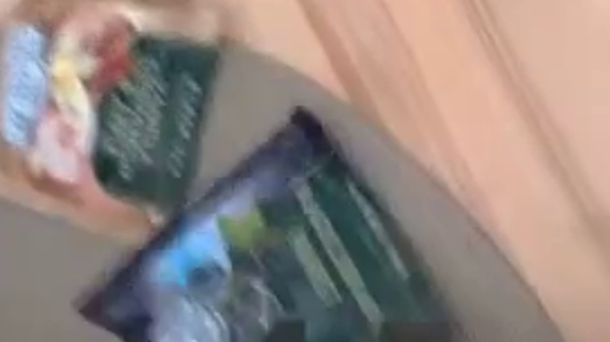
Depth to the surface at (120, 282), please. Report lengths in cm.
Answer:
Maybe 18.4 centimeters.
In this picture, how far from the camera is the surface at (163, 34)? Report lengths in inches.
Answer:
That's 7.4 inches.
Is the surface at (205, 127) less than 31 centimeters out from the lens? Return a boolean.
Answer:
true
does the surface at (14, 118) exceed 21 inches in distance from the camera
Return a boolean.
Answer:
false
